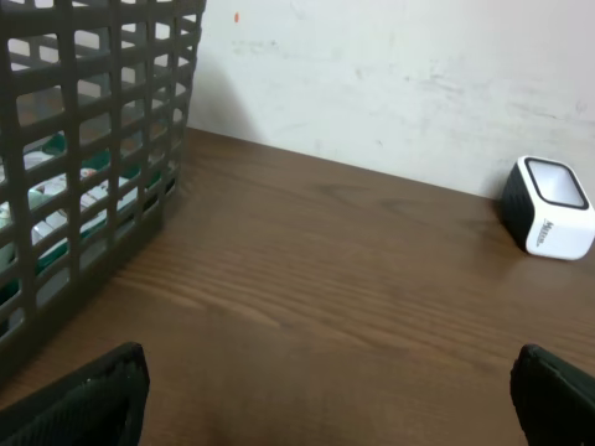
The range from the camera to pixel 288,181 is 54.4 cm.
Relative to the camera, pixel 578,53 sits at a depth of 49.2 cm.
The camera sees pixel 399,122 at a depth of 58.1 cm.
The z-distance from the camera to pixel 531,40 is 49.7 cm.
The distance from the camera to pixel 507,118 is 54.6 cm.
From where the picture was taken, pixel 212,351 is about 29.8 cm away.
